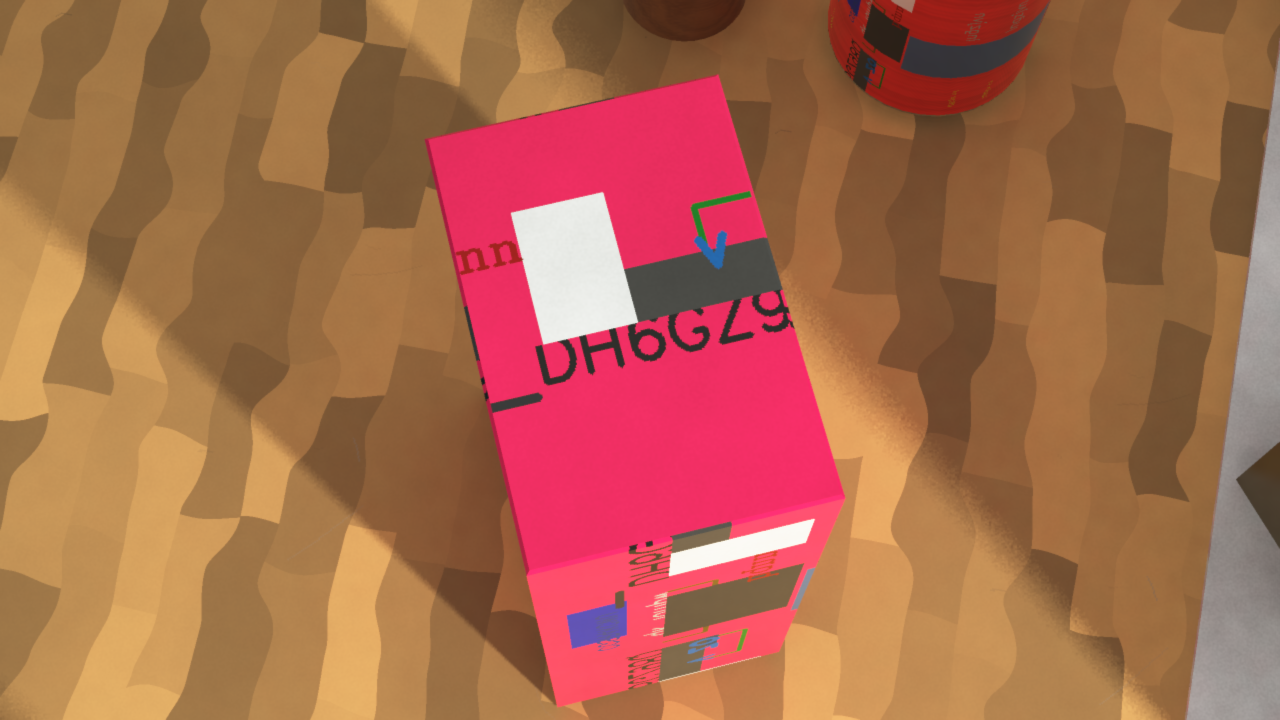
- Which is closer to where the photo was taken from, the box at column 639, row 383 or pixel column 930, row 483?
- Of the box at column 639, row 383 and pixel column 930, row 483, the camera is closer to the box at column 639, row 383.
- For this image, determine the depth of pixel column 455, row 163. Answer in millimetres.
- By my estimate, pixel column 455, row 163 is 379 mm from the camera.
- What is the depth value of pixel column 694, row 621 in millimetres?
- The estimated depth of pixel column 694, row 621 from the camera is 436 mm.
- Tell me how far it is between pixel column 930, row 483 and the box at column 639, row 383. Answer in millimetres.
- The actual distance between pixel column 930, row 483 and the box at column 639, row 383 is close to 190 mm.
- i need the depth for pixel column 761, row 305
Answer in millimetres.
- The distance between the lens and pixel column 761, row 305 is 368 mm.
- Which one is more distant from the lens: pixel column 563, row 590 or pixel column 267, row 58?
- Looking at pixel column 563, row 590 and pixel column 267, row 58, the one further back is pixel column 267, row 58.
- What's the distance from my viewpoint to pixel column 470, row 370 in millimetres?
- Seen from the camera, pixel column 470, row 370 lies at a depth of 540 mm.
